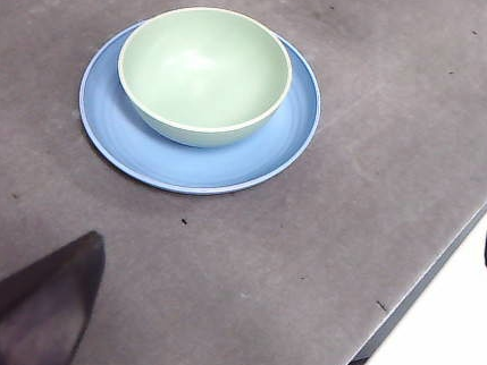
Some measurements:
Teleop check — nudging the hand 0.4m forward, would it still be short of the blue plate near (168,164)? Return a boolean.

False

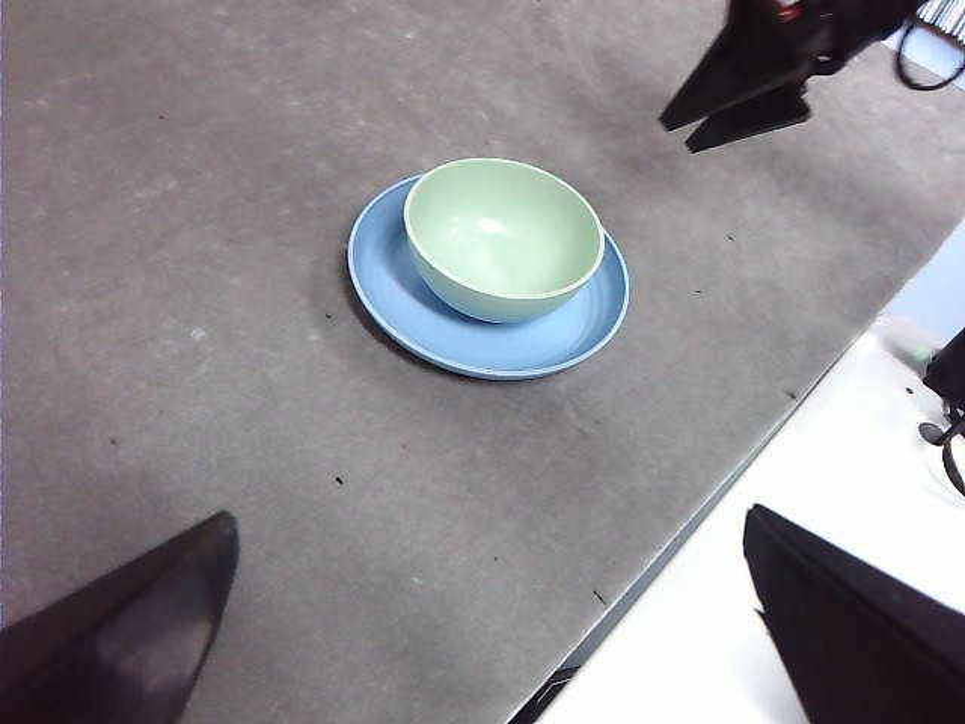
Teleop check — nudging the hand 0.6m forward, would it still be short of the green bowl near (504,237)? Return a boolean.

False

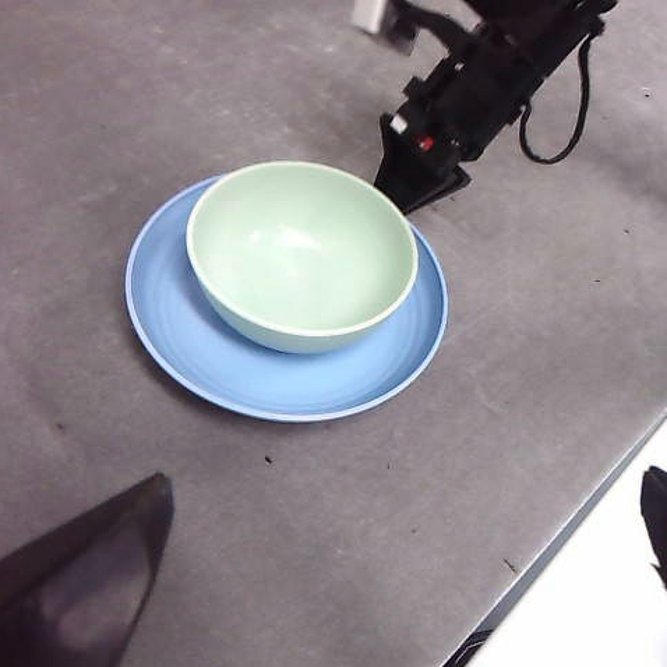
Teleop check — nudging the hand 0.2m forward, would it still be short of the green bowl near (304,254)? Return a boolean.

True

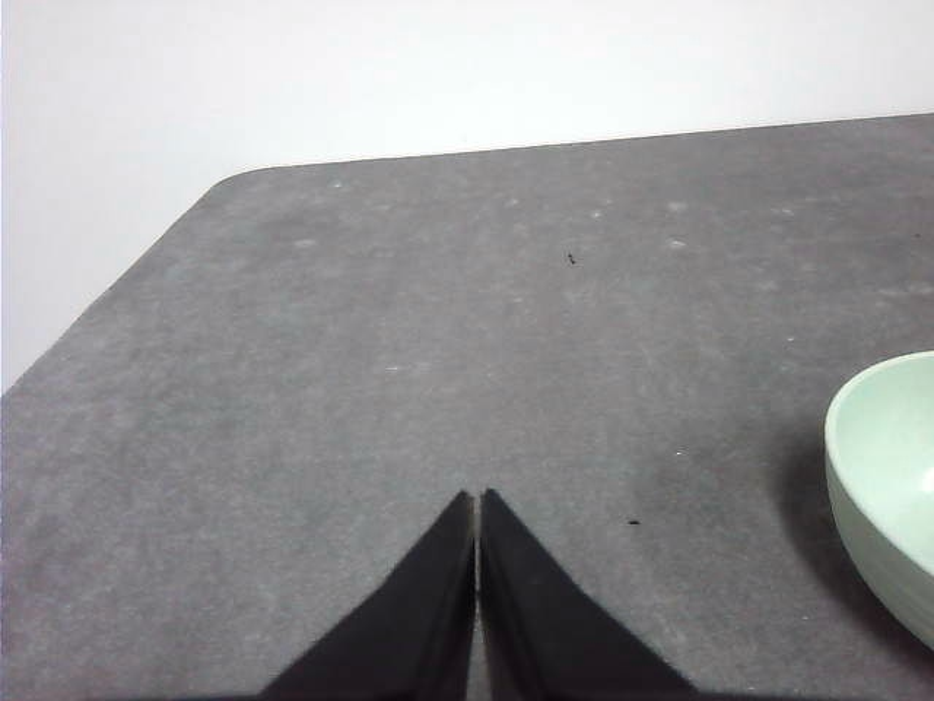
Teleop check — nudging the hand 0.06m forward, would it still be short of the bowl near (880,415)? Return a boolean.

True

